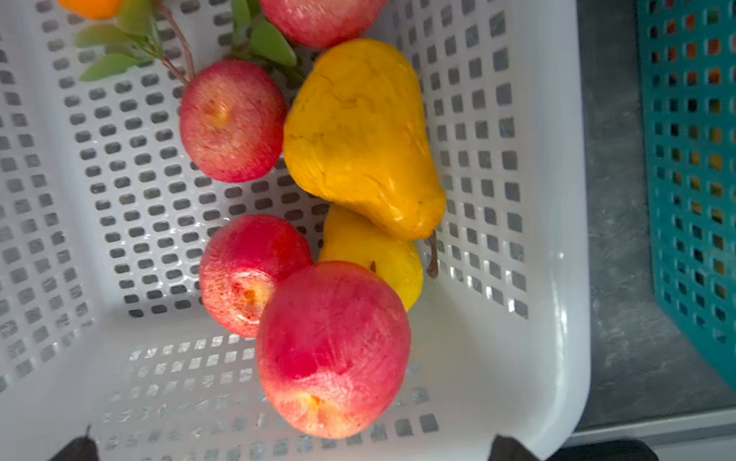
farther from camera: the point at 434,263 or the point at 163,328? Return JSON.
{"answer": "point at 163,328"}

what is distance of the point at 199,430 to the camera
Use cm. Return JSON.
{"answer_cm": 18.0}

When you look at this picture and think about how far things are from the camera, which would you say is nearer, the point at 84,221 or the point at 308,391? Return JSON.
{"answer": "point at 308,391"}

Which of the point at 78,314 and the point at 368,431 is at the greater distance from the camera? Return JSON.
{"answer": "point at 78,314"}

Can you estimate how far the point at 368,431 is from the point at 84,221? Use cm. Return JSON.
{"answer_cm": 19.3}

